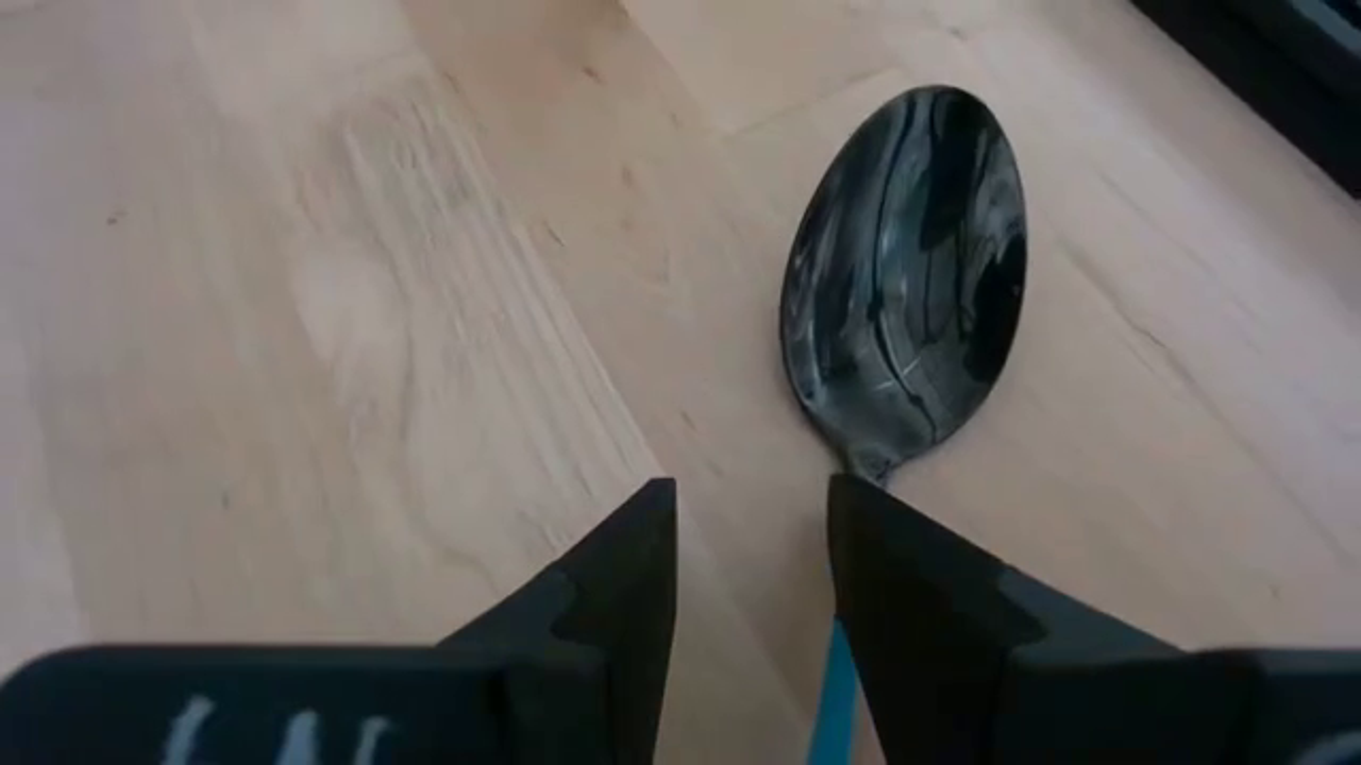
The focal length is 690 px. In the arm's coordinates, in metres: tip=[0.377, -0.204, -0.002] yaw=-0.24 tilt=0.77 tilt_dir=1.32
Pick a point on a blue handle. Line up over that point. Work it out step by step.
Blue handle: pixel (836, 685)
Where the gripper would land: (751, 503)
Gap right in the image ≈ 0.012 m
Gap up in the image ≈ -0.027 m
Image right, in the arm's axes = (cos(yaw), sin(yaw)) = (cos(-0.24), sin(-0.24)) = (0.971, -0.238)
Image up, in the arm's axes = (-sin(yaw), cos(yaw)) = (0.238, 0.971)
Move = gap right * image right + gap up * image up = 0.012 * (0.971, -0.238) + (-0.027) * (0.238, 0.971) = (0.005, -0.029) m
Goal = tip + move = (0.377, -0.204) + (0.005, -0.029) = (0.382, -0.233) m
Distance to move = sqrt(0.005^2 + (-0.029)^2) = 0.029 m
Lined up before moving (within 0.02 m)? 0.029 >= 0.02, so no
